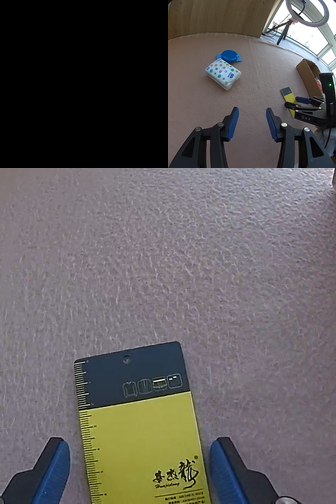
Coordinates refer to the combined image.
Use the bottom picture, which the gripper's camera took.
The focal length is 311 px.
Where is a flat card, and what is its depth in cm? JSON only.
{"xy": [143, 458], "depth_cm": 12.5}
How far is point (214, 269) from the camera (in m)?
0.146
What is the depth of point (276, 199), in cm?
15.4
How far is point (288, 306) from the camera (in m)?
0.134
